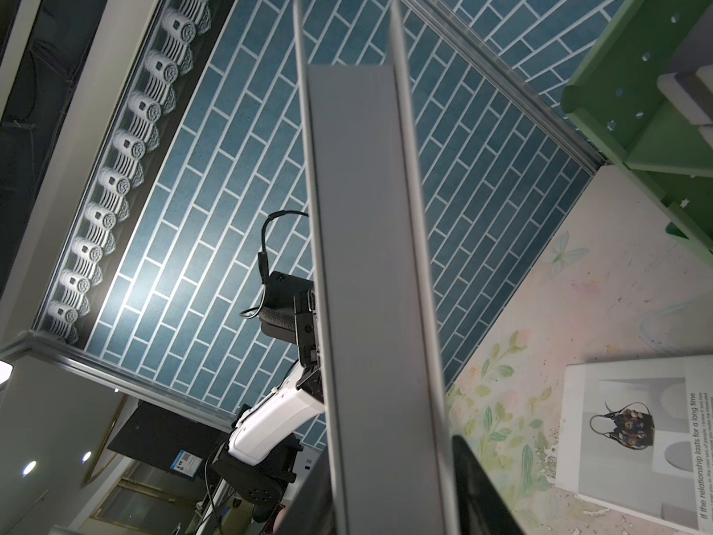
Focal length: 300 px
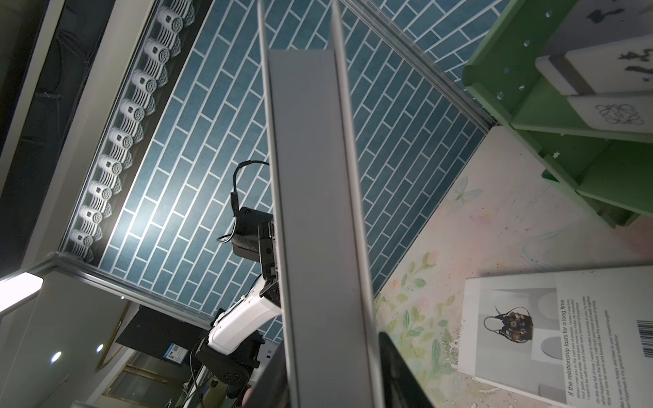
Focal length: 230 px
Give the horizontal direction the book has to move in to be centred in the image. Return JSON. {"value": "left"}
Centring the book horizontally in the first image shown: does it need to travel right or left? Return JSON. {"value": "left"}
